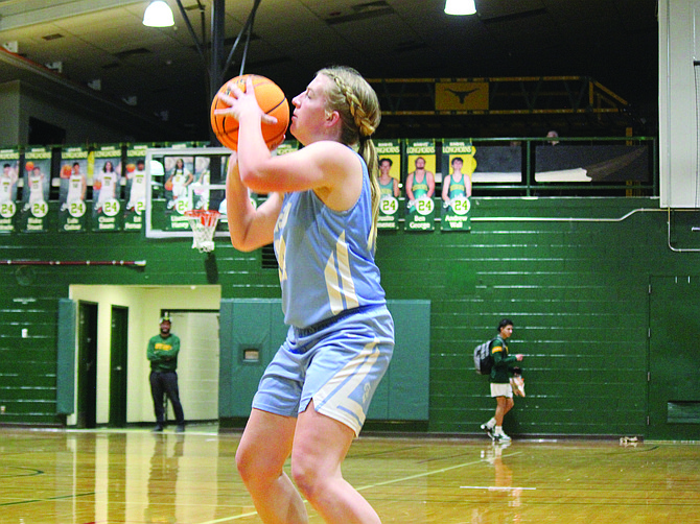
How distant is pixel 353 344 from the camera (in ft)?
9.10

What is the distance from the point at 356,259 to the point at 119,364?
1463cm

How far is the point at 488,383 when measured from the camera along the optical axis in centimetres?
1400

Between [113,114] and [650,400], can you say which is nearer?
[650,400]

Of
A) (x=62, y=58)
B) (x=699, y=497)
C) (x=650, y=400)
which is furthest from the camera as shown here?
(x=62, y=58)

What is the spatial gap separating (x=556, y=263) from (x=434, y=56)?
5.98 meters

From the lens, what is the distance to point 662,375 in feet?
45.0

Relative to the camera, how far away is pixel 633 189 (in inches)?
588

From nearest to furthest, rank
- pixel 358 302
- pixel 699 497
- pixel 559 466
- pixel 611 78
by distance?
pixel 358 302 → pixel 699 497 → pixel 559 466 → pixel 611 78

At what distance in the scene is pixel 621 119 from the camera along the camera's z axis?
1791 cm

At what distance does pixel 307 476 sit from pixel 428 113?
15346 millimetres

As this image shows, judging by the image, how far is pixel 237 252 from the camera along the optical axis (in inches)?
579

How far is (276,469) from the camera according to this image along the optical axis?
2854 millimetres

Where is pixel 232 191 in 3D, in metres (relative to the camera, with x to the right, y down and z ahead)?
(-0.39, -0.23, 3.04)

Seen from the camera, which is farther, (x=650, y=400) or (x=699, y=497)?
(x=650, y=400)

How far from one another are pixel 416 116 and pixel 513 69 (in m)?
2.53

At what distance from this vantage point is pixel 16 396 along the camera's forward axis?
600 inches

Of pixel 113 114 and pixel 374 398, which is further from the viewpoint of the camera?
pixel 113 114

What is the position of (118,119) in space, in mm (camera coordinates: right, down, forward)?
(-4899, -3019, 19438)

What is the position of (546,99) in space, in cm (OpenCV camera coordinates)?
(427, -352, 1989)

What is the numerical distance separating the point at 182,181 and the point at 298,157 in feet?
40.8

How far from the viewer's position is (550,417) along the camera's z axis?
13.9 meters

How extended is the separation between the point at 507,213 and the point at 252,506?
909 cm
